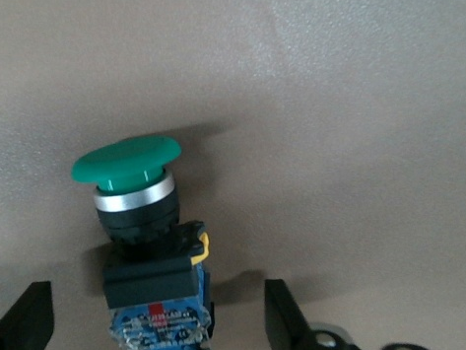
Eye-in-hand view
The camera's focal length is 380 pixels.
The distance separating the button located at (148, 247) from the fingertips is 41 mm.
